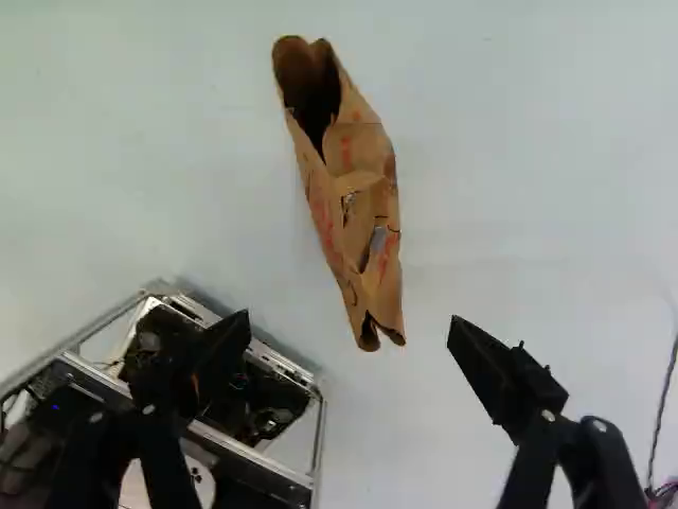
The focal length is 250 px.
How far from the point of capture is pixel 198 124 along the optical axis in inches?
23.20

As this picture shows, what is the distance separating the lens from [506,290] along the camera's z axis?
715mm

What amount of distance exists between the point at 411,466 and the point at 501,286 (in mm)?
765

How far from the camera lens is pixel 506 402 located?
0.117 m

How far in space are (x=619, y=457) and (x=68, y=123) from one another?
1.015 m

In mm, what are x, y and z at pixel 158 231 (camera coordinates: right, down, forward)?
(-509, -90, 675)

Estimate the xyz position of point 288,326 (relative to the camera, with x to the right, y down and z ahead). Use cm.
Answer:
(-18.2, 18.2, 76.3)

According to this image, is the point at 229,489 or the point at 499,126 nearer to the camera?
the point at 229,489

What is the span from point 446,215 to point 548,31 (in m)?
0.426

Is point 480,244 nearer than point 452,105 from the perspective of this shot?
No

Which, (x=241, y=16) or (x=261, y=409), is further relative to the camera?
(x=261, y=409)

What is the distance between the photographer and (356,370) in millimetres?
814

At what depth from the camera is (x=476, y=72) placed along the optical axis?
542mm

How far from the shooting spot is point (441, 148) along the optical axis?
597 mm

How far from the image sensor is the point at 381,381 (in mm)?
827

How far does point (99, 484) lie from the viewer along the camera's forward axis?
84 millimetres

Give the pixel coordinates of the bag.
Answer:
(371, 203)

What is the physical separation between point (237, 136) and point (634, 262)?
3.598 feet
